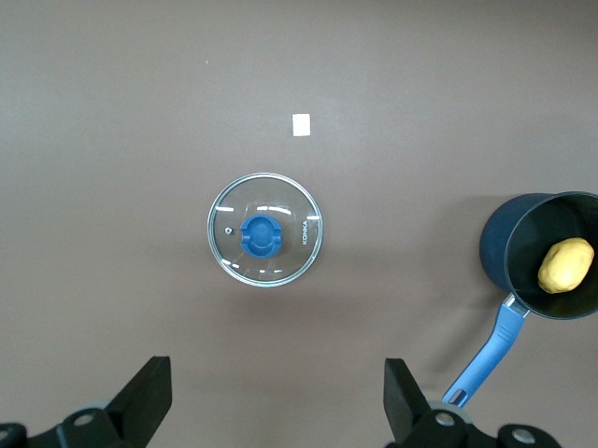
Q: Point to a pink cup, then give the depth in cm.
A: Not visible
